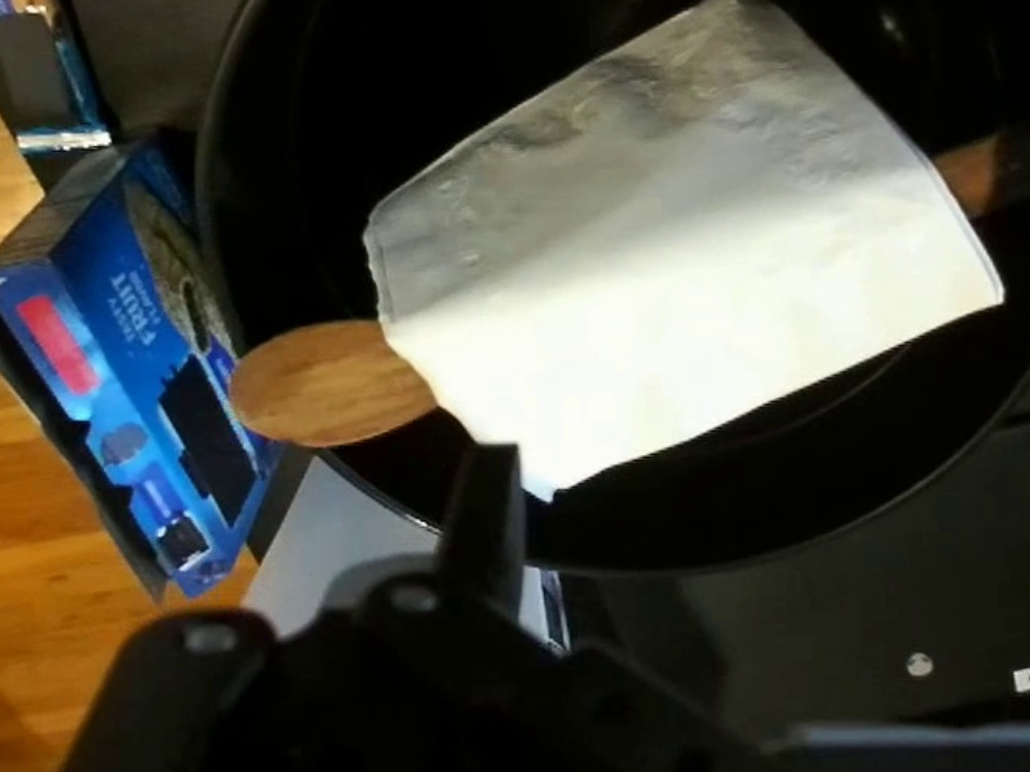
### Not the pixel distance, the real one: how far is the blue box at pixel (118, 375) from the black bin at pixel (362, 47)?
23.3 centimetres

### Not the pixel distance, the real one: how far is the napkin at pixel (682, 249) from the wooden spoon at pixel (331, 384)?
12.6 centimetres

### For my lab report, what is the width of the napkin?
15.9 centimetres

### Estimate the camera's range to the blue box.
54.7 centimetres

### Which one's nearer, the napkin or the black bin?
the napkin

